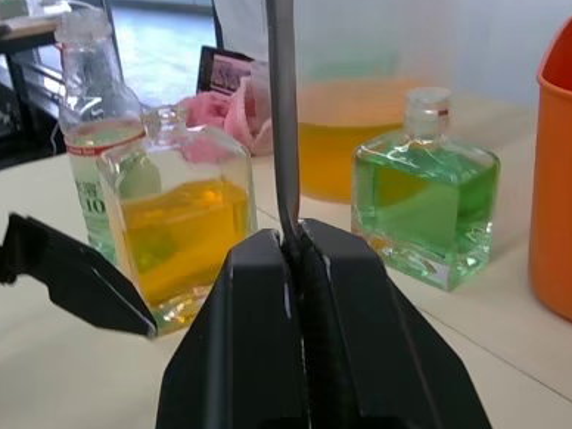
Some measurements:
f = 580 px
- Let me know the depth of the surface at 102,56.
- approx. 41.5 centimeters
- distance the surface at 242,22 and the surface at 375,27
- approx. 13.2 centimeters
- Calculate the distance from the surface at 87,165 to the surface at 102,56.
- approx. 8.2 centimeters
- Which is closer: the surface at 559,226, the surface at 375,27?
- the surface at 559,226
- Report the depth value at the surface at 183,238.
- approx. 37.0 centimeters
